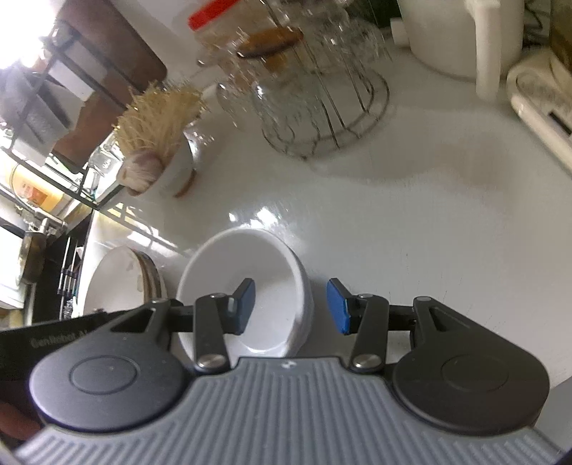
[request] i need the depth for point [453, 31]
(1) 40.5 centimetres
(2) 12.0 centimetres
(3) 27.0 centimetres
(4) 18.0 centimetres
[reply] (4)
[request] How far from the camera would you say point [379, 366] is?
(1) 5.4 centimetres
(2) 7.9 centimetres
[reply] (1)
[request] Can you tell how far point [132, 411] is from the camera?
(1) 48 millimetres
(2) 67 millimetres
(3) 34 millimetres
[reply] (3)
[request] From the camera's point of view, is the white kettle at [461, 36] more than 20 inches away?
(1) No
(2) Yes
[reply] (1)
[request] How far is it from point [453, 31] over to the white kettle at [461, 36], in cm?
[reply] 0.9 centimetres
